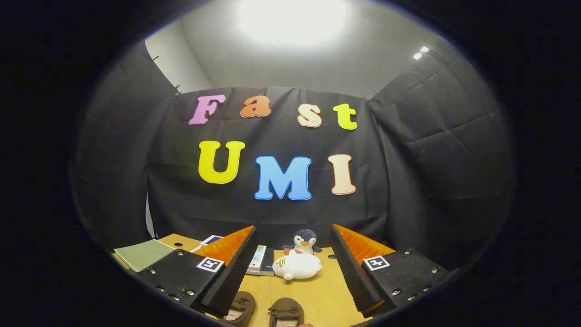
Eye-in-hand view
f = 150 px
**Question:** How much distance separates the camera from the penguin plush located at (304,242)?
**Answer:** The camera is 57 centimeters from the penguin plush located at (304,242).

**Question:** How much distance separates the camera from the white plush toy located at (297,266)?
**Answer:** The camera is 45 centimeters from the white plush toy located at (297,266).

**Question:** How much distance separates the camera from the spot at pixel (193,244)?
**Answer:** The camera is 65 centimeters from the spot at pixel (193,244).

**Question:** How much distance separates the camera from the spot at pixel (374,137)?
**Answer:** The camera is 99 centimeters from the spot at pixel (374,137).

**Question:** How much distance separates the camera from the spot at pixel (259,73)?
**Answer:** The camera is 200 centimeters from the spot at pixel (259,73).

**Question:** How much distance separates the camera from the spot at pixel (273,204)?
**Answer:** The camera is 90 centimeters from the spot at pixel (273,204).

